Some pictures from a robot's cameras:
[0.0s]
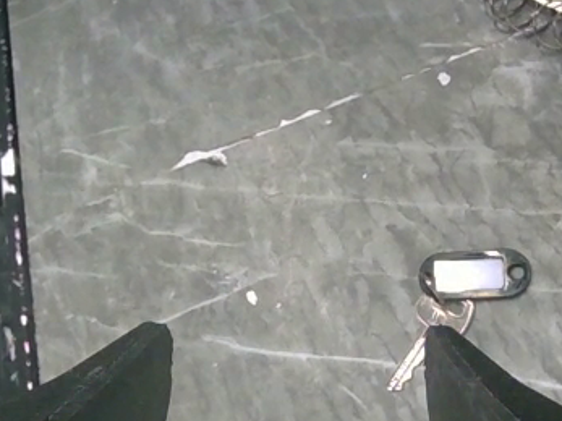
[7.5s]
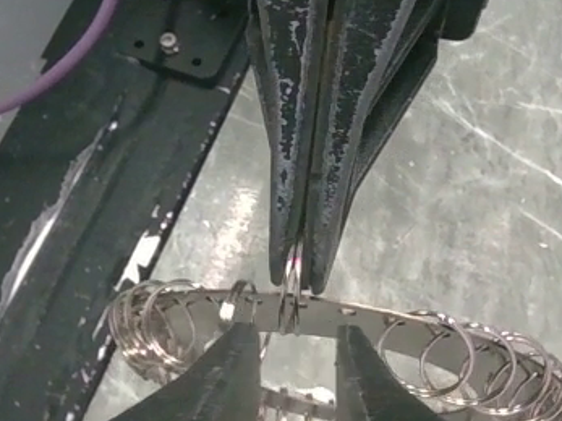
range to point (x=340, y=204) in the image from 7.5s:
147 mm.
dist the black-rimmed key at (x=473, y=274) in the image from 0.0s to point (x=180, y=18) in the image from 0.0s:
231 mm.
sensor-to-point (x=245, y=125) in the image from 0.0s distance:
382 mm.
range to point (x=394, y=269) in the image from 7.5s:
395 mm.
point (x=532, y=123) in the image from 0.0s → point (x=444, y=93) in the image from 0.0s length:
45 mm.
